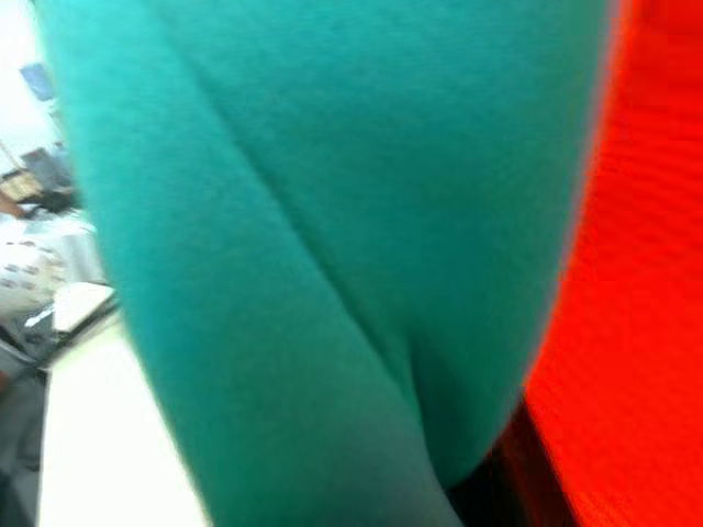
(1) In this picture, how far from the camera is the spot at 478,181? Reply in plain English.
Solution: The range from the camera to the spot at 478,181 is 6.1 cm.
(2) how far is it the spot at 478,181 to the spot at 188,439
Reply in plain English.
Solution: Measured point to point, the spot at 478,181 and the spot at 188,439 are 5.8 cm apart.
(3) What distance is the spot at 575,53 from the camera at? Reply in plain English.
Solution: In camera coordinates, the spot at 575,53 has a depth of 6.1 cm.
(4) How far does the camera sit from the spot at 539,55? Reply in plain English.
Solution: The distance from the camera to the spot at 539,55 is 6.0 cm.
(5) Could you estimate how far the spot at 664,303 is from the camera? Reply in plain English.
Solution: From the lens, the spot at 664,303 is about 7.8 cm away.
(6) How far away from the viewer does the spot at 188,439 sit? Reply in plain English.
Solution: Looking through the camera, the spot at 188,439 is about 6.7 cm away.
